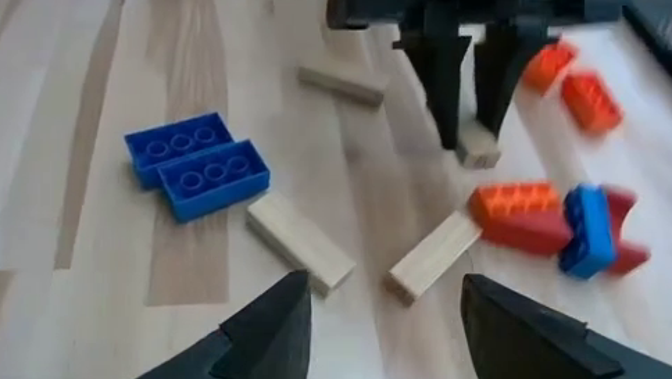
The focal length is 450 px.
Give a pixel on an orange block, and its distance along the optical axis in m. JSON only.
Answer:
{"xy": [549, 222], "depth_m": 0.310}

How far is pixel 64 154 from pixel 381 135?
0.756 feet

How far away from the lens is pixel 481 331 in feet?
0.295

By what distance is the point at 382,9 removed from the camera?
0.252m

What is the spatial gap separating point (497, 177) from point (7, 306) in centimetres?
34.3

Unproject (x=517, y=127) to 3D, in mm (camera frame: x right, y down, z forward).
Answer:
(167, -57, 413)

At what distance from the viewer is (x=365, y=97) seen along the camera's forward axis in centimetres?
39.8

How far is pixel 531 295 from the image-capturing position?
30.6 centimetres

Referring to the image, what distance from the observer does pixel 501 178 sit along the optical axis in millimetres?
369

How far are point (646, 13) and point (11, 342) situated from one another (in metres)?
0.718

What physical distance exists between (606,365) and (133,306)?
0.251m

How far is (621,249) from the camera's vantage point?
308 millimetres

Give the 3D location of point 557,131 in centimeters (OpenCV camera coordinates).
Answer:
(20.8, -5.5, 42.0)

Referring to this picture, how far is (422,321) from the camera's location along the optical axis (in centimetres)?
28.1

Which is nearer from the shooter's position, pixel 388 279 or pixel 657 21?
pixel 388 279

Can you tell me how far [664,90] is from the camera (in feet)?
1.642

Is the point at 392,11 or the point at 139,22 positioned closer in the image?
the point at 392,11
